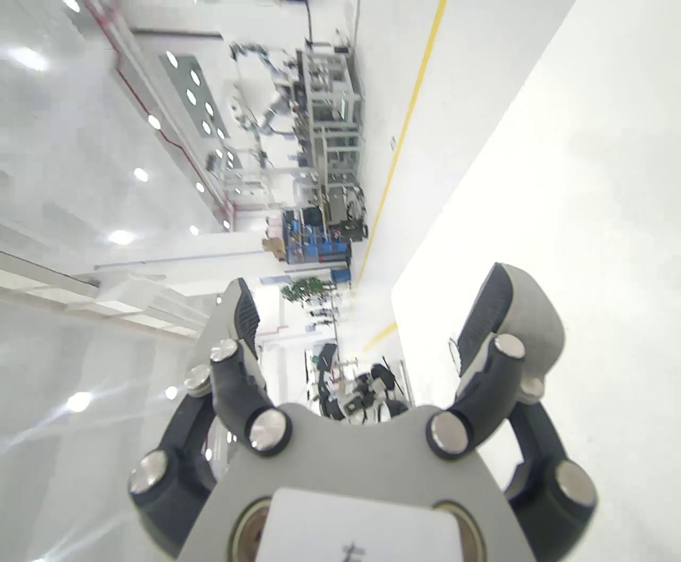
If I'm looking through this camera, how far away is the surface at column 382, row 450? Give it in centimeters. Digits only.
5.5
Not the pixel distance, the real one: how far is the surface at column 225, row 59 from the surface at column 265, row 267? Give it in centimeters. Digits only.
412.4
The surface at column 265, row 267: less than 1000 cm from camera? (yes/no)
yes
